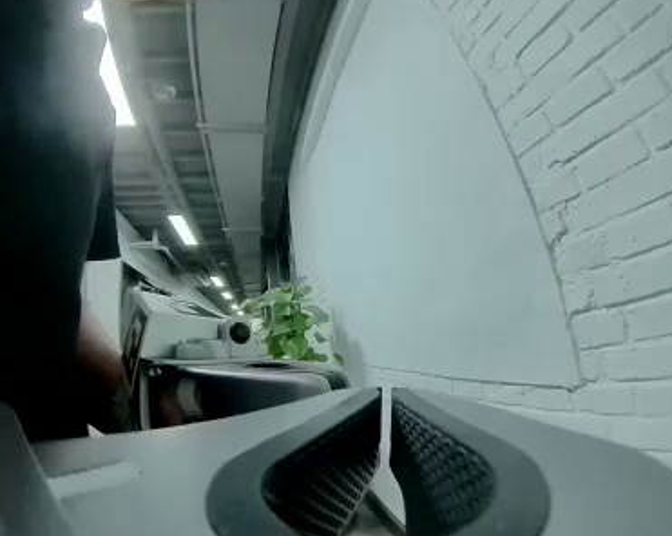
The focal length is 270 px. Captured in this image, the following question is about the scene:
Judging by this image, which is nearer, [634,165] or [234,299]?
[634,165]

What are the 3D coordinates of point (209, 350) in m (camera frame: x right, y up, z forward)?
(-0.095, -0.060, 0.197)

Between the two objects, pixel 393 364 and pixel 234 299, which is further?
pixel 234 299

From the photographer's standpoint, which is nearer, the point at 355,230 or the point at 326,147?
the point at 355,230

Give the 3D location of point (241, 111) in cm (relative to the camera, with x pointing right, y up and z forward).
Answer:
(-84.0, 131.0, 214.3)

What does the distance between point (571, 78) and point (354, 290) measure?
1.221 m

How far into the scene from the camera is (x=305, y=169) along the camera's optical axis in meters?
2.428

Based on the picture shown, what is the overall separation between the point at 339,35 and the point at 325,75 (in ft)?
0.910

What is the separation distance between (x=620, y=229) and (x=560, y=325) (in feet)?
0.644

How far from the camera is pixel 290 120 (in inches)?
103.72

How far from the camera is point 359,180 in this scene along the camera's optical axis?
122.1 centimetres

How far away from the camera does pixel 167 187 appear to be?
3423 mm

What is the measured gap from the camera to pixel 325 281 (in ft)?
6.464

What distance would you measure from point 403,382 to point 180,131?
10.385ft

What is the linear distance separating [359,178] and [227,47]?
4.675 feet

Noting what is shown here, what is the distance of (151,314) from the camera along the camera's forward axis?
177 millimetres

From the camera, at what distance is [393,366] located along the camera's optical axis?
1.029 meters

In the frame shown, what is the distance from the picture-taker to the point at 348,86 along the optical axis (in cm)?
128.4

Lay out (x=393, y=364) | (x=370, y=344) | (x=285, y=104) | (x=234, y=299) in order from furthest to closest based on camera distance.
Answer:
(x=234, y=299)
(x=285, y=104)
(x=370, y=344)
(x=393, y=364)

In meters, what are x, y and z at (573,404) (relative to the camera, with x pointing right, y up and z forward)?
(0.409, -0.255, 0.346)

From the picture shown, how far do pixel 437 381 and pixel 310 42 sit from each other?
245.5 centimetres

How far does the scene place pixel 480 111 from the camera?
500 millimetres

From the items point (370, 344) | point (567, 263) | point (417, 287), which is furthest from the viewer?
point (370, 344)
